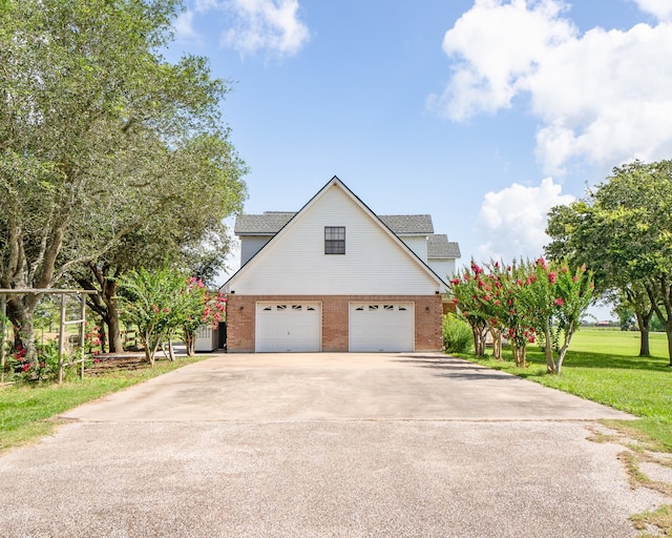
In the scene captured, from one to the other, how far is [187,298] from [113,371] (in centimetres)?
326

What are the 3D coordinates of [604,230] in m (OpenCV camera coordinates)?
(13.15, -1.88, 25.12)

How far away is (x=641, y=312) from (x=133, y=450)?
37.0 m

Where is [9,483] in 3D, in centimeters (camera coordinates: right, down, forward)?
(-334, 220, 526)

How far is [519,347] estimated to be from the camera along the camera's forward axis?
16.8 metres

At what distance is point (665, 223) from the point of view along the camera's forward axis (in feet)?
80.5

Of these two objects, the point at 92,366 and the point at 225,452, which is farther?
the point at 92,366

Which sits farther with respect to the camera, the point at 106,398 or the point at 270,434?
the point at 106,398

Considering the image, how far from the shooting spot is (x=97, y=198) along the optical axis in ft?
50.0

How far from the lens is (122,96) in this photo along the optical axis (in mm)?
14695

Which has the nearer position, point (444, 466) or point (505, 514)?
point (505, 514)

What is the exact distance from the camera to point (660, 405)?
32.0 feet

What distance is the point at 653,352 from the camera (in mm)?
36719

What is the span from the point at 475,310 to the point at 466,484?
49.7ft

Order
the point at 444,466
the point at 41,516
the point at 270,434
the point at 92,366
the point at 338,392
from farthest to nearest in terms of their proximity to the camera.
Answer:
1. the point at 92,366
2. the point at 338,392
3. the point at 270,434
4. the point at 444,466
5. the point at 41,516

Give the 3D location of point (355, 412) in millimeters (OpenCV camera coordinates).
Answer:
(338, 2494, 8922)

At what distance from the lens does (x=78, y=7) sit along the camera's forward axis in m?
14.2

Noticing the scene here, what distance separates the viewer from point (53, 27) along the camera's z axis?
47.4 feet

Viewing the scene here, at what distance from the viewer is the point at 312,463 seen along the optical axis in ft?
19.2

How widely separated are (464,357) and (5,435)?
57.5ft

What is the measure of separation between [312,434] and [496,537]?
3566 millimetres

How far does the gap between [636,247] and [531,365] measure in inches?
363

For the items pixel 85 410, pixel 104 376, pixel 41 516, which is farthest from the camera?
pixel 104 376
